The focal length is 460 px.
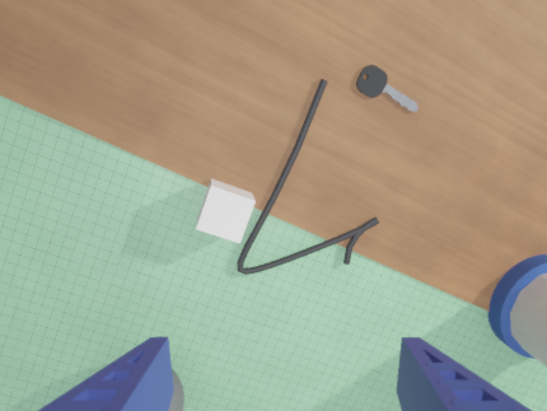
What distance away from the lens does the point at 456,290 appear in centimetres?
37.9

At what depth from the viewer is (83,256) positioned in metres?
0.336

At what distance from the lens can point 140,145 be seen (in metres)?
0.324

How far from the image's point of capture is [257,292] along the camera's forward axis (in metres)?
0.359

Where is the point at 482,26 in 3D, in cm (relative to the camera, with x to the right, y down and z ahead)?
(15.0, -12.8, 33.8)

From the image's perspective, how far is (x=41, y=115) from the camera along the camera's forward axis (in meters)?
0.314

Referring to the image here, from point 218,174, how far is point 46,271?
0.471 feet

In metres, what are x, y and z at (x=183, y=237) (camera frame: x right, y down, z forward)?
(-0.067, 0.024, 0.342)

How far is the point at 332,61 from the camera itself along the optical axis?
32.9 cm

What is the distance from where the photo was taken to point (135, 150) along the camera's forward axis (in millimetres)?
324

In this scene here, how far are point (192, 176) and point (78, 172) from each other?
0.078 meters

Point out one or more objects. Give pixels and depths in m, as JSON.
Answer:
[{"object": "block", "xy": [225, 211], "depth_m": 0.309}, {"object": "key", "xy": [380, 85], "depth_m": 0.334}]

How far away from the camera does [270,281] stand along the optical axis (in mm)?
358

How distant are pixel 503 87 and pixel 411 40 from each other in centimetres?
8.1

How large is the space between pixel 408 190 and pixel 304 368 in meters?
0.170
